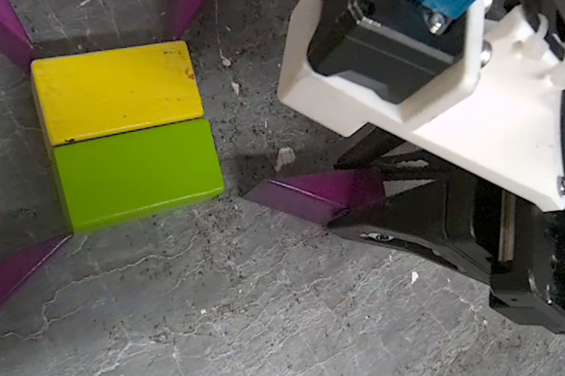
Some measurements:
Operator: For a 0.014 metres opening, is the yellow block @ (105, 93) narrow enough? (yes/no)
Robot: no
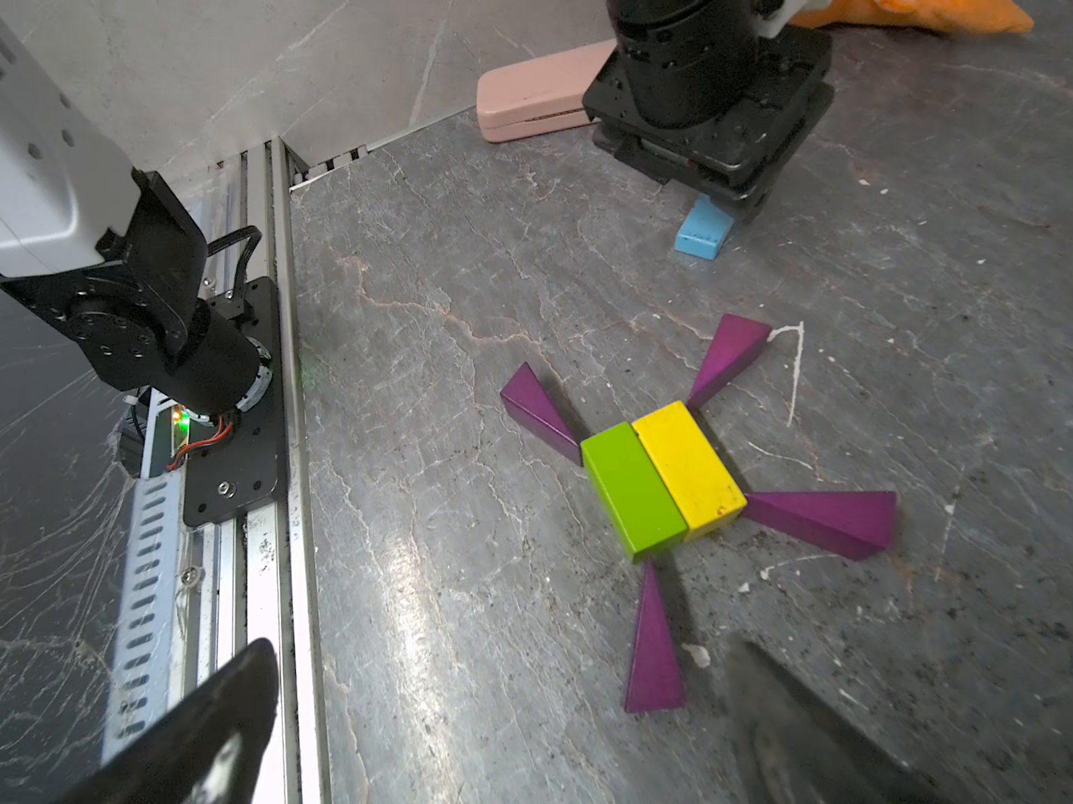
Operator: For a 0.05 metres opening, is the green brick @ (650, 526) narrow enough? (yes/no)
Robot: yes
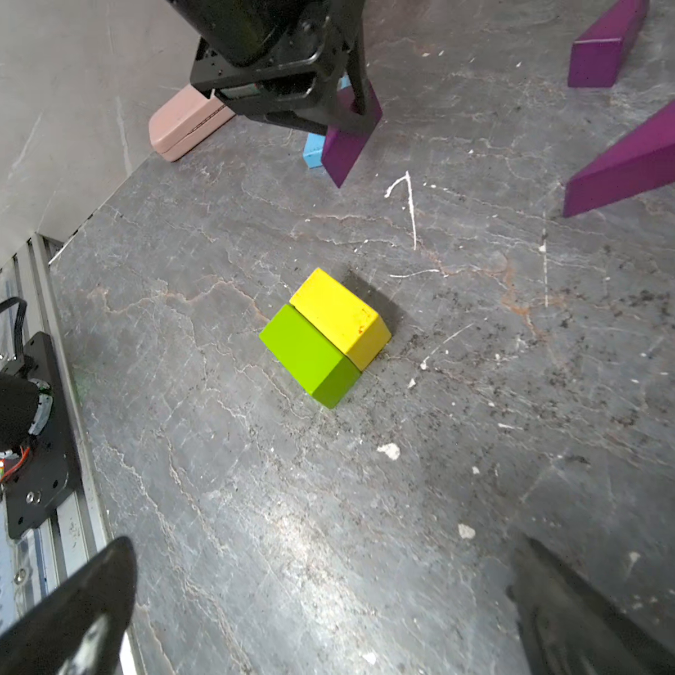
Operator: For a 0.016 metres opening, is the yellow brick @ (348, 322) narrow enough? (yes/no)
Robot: no
